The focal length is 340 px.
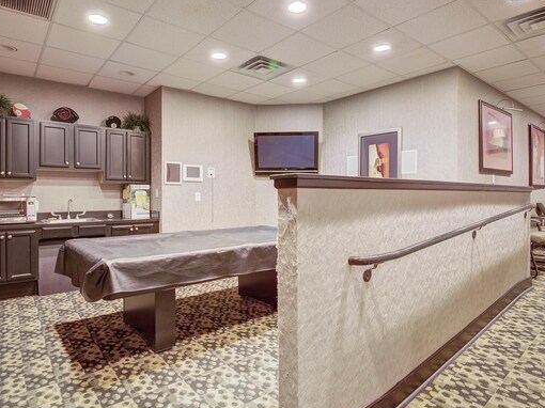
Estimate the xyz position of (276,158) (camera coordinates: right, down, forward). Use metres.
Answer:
(0.07, -0.88, 6.57)

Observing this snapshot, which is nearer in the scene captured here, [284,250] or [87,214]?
[284,250]

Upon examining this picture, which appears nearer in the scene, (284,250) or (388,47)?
(284,250)

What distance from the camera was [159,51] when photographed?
412cm

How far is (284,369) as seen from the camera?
58.7 inches

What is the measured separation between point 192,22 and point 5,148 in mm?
3060

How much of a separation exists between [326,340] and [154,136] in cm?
500

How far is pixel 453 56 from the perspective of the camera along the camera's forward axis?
169 inches

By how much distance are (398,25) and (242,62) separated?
200 cm

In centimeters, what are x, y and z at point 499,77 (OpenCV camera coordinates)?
(346, -193, 514)

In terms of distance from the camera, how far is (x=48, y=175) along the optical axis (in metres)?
5.16

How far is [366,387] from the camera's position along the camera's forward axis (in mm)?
1776

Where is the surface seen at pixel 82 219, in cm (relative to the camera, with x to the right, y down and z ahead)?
(-287, 23, 519)

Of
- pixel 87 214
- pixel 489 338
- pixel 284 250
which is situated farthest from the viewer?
pixel 87 214

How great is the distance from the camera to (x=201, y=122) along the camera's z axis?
19.5 ft

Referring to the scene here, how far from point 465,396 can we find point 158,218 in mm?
4634

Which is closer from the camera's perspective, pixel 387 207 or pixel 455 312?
pixel 387 207

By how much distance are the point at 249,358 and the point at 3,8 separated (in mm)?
3789

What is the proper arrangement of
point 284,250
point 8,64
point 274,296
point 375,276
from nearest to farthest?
point 284,250 < point 375,276 < point 274,296 < point 8,64

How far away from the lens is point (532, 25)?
348 cm

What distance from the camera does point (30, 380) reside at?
7.61 ft

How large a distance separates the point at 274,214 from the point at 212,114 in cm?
217

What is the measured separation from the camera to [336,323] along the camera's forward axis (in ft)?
5.21
